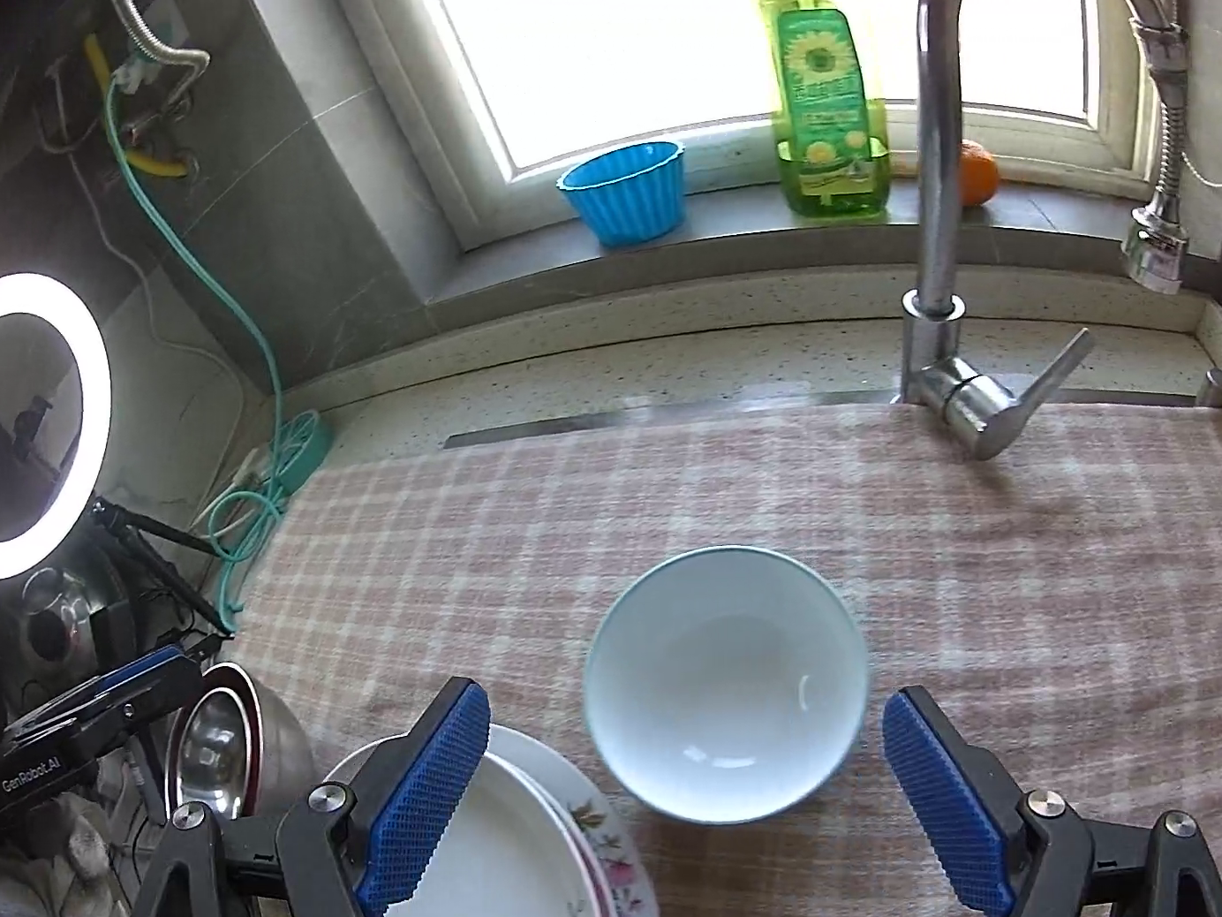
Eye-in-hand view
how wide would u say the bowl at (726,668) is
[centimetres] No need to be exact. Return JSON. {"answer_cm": 11}
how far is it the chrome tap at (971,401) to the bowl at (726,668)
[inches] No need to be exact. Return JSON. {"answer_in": 8}
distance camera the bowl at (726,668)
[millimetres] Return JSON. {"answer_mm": 236}
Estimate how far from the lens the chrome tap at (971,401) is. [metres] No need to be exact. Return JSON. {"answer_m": 0.26}
